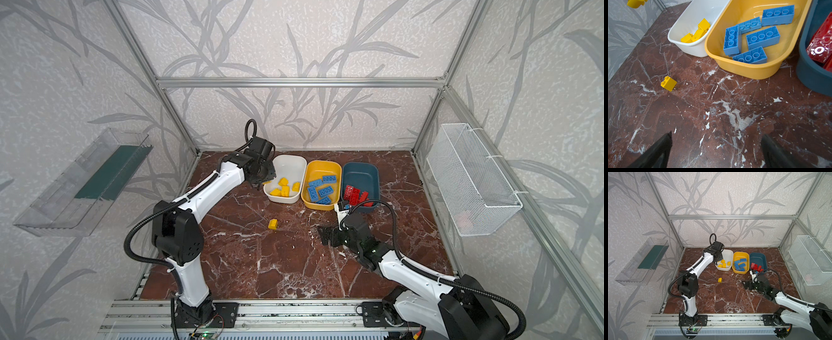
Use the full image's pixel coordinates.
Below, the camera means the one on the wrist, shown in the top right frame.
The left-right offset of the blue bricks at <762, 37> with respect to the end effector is 11.1 cm to the right.
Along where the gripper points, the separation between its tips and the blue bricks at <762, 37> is 17.6 cm.
